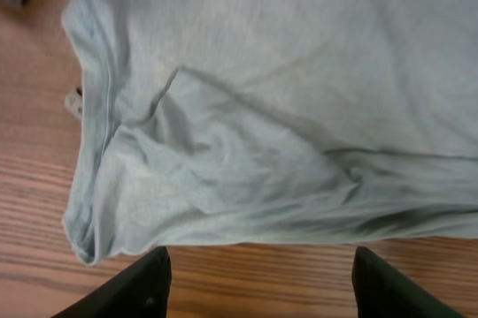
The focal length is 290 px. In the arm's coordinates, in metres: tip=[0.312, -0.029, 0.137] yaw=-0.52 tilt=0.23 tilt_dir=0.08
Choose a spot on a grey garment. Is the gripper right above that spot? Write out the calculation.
Grey garment: pixel (339, 126)
Going straight down, the gripper lands at: (229, 141)
Gap right in the image: about 0.096 m
Gap up in the image: about 0.009 m
Image right, in the arm's axes = (cos(yaw), sin(yaw)) = (cos(-0.52), sin(-0.52)) = (0.868, -0.497)
Image up, in the arm's axes = (-sin(yaw), cos(yaw)) = (0.497, 0.868)
Move = gap right * image right + gap up * image up = 0.096 * (0.868, -0.497) + 0.009 * (0.497, 0.868) = (0.088, -0.040) m
Goal = tip + move = (0.312, -0.029) + (0.088, -0.040) = (0.400, -0.069) m
Length of the move = sqrt(0.088^2 + (-0.040)^2) = 0.097 m
Lined up (within 0.02 m)? 0.097 >= 0.02, so no
